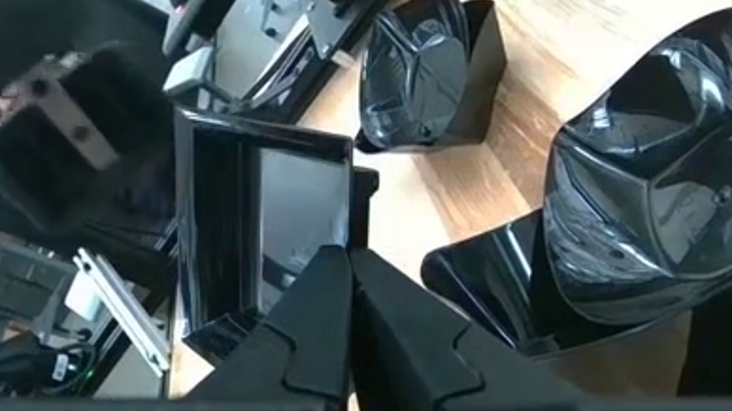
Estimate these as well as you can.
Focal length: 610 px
- Which sits closer to the camera, point (119, 308) or point (555, 268), in this frame?
- Point (555, 268).
- Which is the closer of the two, point (421, 217) or point (655, 29)?
- Looks like point (655, 29).
- I want to know how far point (459, 232) is from the camera.
- Close to 0.316 m.
- If I'm looking through this camera, how far away is point (89, 259)?
- Its depth is about 0.588 m.
- Find out if point (648, 283) is farther than 0.29 m from the camera
- no
